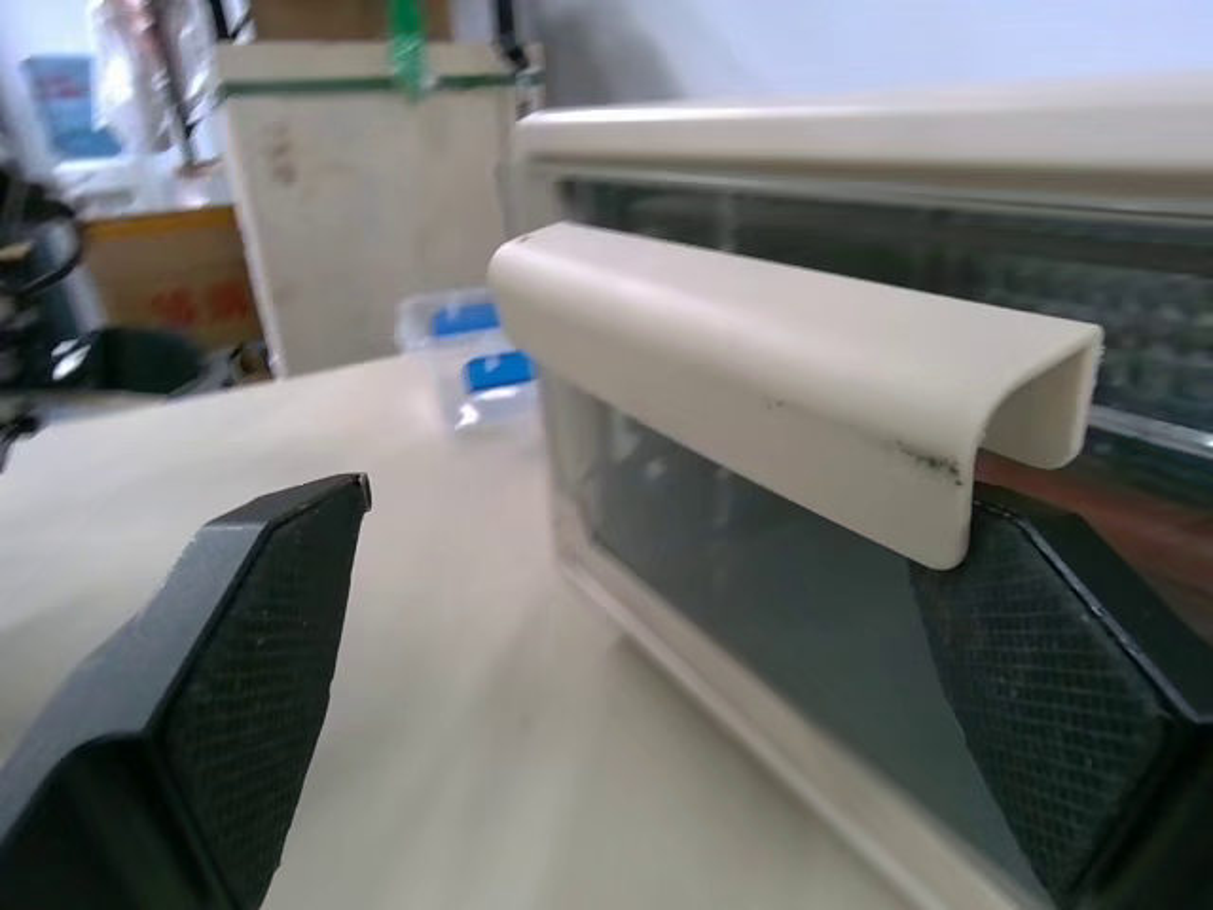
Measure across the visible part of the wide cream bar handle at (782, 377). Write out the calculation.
Physical size ≈ 3.7 cm
Edges: (762, 486), (803, 270)
Apparent size = √((803 − 762)² + (486 − 270)²) = 220 px
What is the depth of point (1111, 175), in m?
0.102
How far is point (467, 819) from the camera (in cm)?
23.9
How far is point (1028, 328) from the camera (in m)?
0.087
